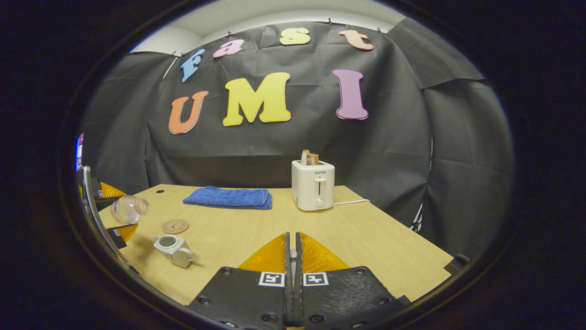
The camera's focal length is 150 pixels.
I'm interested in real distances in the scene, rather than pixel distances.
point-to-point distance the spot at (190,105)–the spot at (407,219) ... 149.1 cm.
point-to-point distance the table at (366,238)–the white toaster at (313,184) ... 23.8 cm.
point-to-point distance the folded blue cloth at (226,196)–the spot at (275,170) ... 26.3 cm.
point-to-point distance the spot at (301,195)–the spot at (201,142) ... 61.1 cm.
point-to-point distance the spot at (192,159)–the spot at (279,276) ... 83.5 cm.
